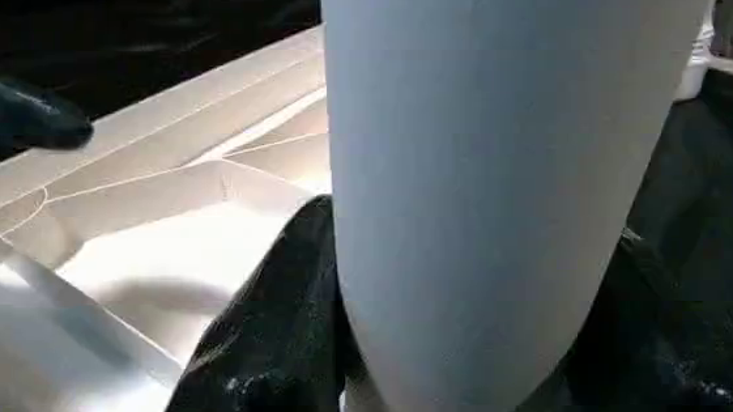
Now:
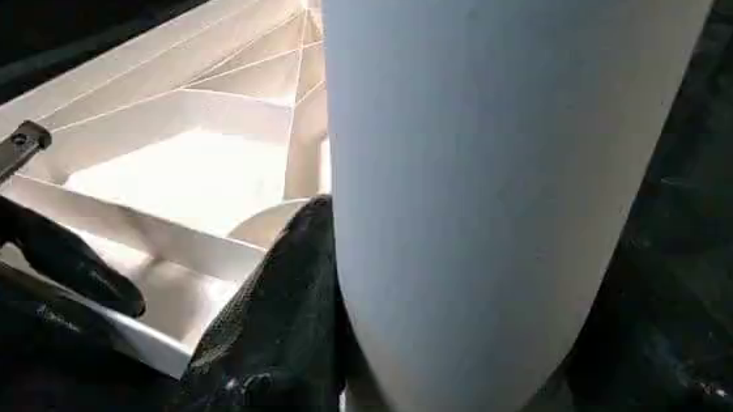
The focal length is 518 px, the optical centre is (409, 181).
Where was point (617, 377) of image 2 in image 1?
on the gripper
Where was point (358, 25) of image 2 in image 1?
moved
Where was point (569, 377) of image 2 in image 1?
on the gripper
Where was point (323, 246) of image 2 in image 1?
on the gripper
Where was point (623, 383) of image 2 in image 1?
on the gripper
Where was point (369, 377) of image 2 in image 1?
on the gripper
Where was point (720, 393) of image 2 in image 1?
on the gripper
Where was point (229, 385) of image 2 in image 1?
on the gripper
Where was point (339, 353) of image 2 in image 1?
on the gripper
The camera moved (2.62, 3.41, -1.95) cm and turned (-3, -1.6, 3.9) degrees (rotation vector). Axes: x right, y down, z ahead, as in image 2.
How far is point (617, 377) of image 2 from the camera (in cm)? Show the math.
Match in image 1: it moves with the camera, so can't triangulate
Depth ≈ 6.7 cm
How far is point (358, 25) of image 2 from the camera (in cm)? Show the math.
Match in image 1: it moved, so can't triangulate
Depth ≈ 5.0 cm
